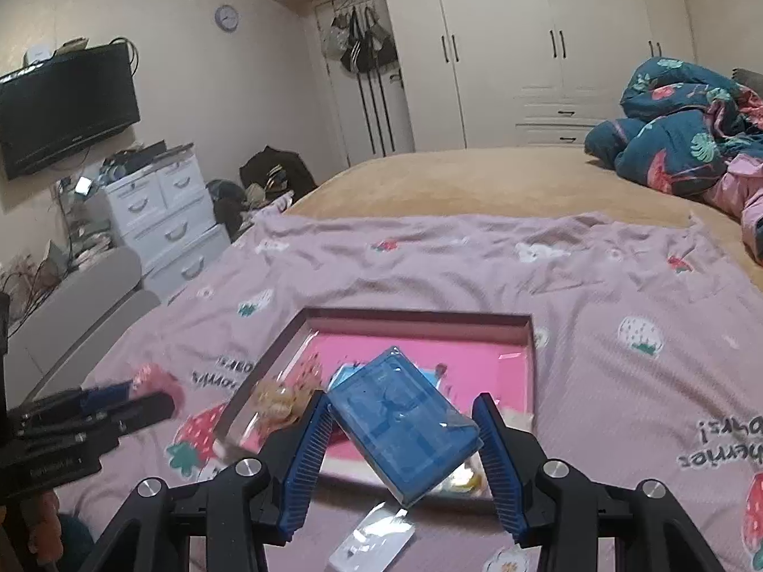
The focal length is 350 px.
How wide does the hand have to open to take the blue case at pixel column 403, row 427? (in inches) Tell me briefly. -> I'd estimate 1.2 in.
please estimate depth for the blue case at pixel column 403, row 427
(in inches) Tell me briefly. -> The camera is 3.9 in from the blue case at pixel column 403, row 427.
